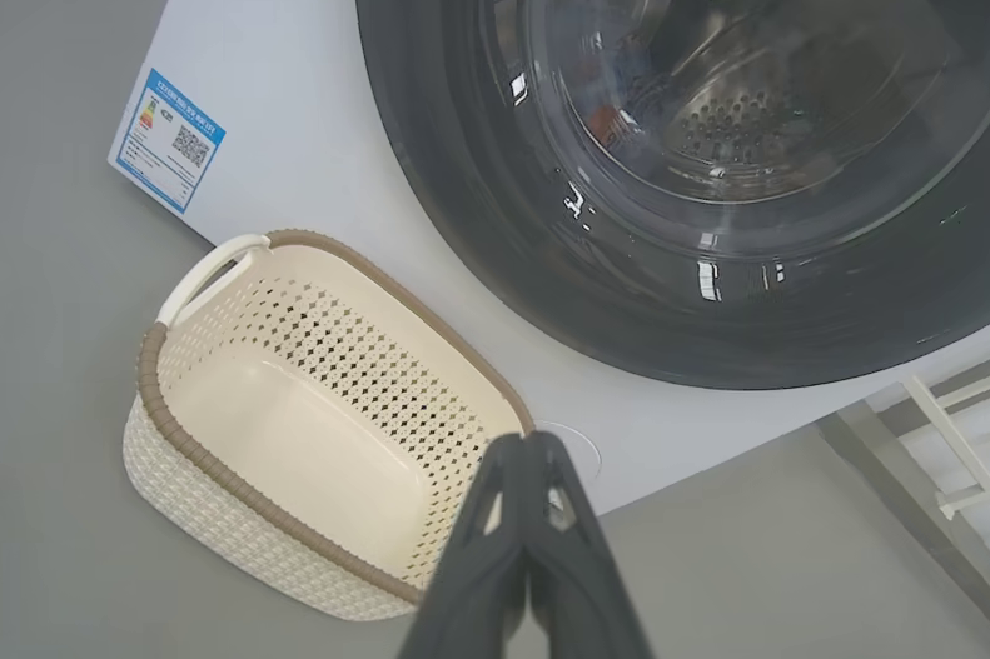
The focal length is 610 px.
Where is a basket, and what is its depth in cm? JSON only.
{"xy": [323, 410], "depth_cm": 55.2}
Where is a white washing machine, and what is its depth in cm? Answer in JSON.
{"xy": [746, 144], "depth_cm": 39.7}
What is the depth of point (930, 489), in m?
1.645
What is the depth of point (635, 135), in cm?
41.0
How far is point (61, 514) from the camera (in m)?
0.384
